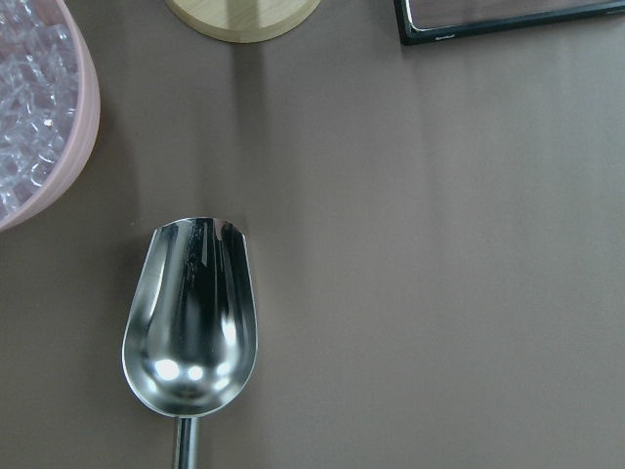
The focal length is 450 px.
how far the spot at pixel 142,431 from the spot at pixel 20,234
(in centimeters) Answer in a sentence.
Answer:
The distance from the spot at pixel 142,431 to the spot at pixel 20,234 is 19.1 centimeters.
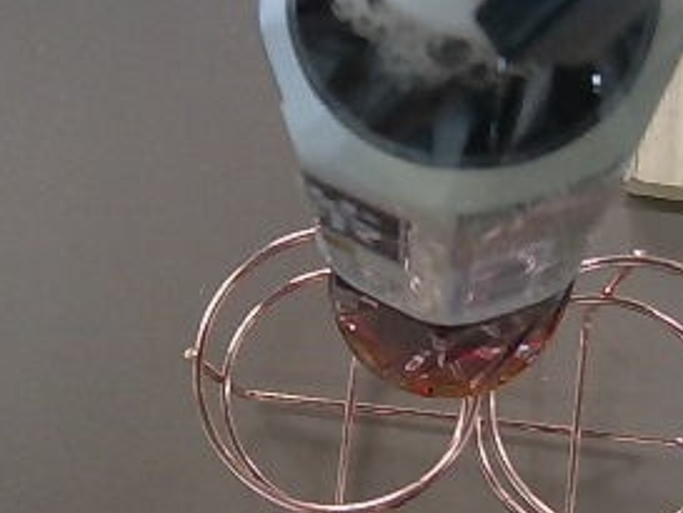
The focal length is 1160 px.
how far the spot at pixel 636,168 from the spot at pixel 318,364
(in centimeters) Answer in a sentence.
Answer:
The distance from the spot at pixel 636,168 to the spot at pixel 318,364 is 15.5 centimeters.
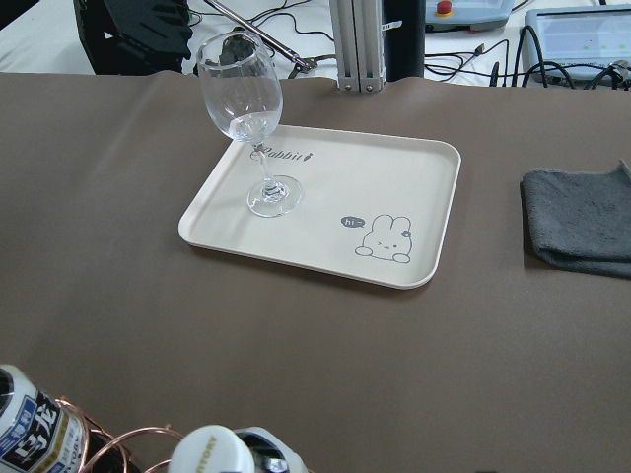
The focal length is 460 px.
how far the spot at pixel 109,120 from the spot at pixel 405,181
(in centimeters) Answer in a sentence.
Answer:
The distance from the spot at pixel 109,120 to the spot at pixel 405,181 is 49.5 centimeters.
